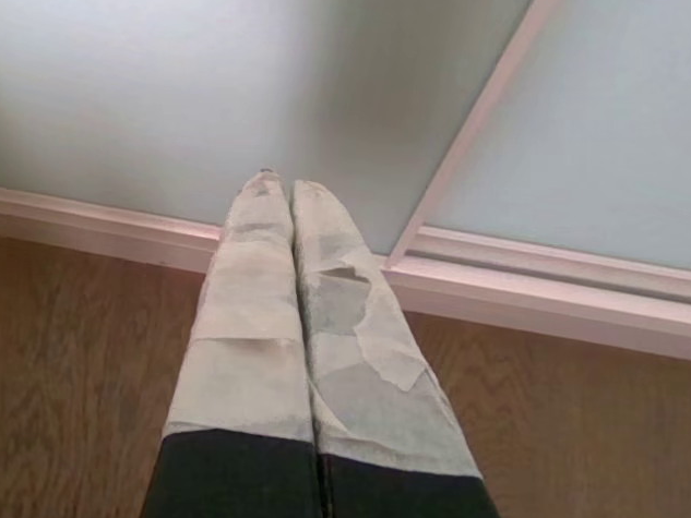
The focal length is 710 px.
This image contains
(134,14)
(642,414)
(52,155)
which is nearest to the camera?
(134,14)

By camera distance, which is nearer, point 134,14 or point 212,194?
point 134,14

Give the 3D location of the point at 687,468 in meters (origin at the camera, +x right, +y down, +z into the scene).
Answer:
(0.347, 0.217, 0.798)

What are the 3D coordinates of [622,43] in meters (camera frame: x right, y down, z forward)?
(0.162, -0.129, 0.444)

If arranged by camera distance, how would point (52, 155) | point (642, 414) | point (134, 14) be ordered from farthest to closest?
point (642, 414) → point (52, 155) → point (134, 14)

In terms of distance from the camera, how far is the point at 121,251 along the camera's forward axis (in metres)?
0.725

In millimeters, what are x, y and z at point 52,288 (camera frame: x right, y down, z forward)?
(-310, 33, 705)

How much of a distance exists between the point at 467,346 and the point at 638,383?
0.620ft

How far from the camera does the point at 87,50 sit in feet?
1.520

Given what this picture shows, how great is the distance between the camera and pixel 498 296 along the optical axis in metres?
0.758

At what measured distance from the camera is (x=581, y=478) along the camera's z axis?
77.0 centimetres

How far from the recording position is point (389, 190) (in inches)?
23.60

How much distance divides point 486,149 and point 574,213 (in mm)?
134

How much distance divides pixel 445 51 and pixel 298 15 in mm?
94

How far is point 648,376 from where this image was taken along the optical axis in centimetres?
83.4

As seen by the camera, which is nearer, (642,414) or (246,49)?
(246,49)

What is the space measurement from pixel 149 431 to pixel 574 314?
45.5 centimetres

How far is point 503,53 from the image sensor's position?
1.448ft

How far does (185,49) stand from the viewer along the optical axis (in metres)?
0.455

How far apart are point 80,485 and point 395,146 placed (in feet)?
1.384

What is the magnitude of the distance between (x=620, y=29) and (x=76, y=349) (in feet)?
1.796

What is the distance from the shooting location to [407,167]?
56.7 cm
